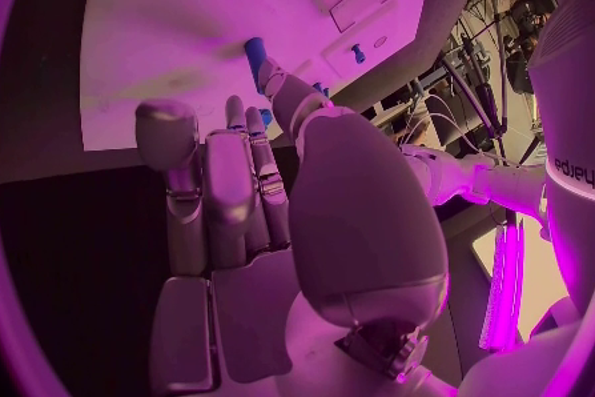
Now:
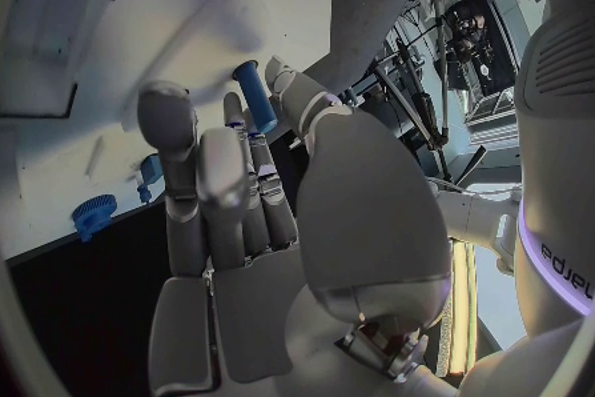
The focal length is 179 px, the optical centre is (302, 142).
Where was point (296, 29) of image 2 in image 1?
[404, 24]
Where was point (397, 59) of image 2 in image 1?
[462, 52]
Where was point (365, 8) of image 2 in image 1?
[437, 12]
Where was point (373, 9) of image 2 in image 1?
[442, 12]
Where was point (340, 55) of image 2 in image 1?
[419, 42]
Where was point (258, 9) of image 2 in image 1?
[395, 13]
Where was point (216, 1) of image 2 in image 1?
[385, 8]
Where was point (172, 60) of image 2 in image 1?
[362, 28]
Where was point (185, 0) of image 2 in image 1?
[378, 5]
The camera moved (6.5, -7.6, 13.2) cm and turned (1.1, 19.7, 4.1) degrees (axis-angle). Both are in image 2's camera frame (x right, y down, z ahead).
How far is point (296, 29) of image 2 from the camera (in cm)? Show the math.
Same point in image 1: (404, 24)
Lens distortion: too large to triangulate
Depth by eye ≈ 13.6 cm
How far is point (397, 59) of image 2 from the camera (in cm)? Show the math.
Same point in image 1: (462, 52)
Lens distortion: too large to triangulate
Depth by eye ≈ 69.1 cm
